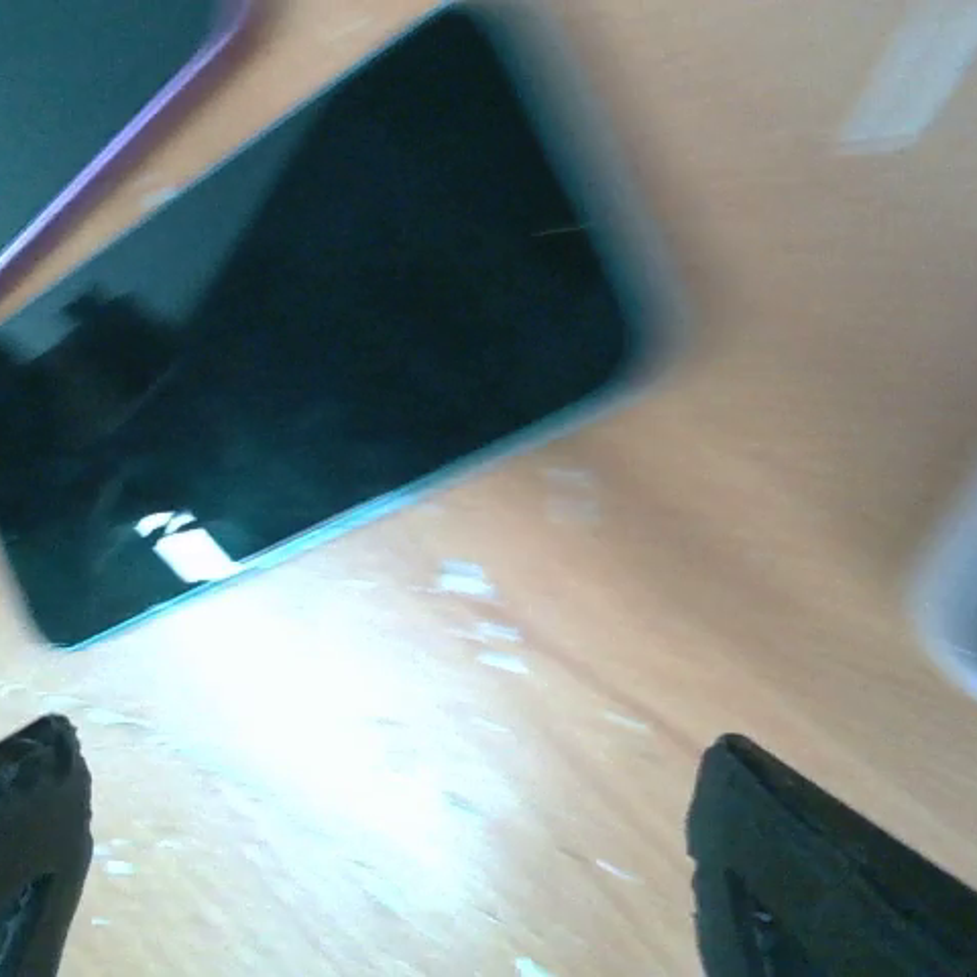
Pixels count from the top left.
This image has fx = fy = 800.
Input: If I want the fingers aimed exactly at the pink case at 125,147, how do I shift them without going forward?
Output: I'd say 5.4 cm left and 6.0 cm up.
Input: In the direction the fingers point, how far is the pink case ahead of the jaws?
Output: Estimated 9.8 cm.
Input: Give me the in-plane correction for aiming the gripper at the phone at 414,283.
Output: You'd go 0.3 cm right and 4.1 cm up.
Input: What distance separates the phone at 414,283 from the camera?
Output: About 13.6 cm.
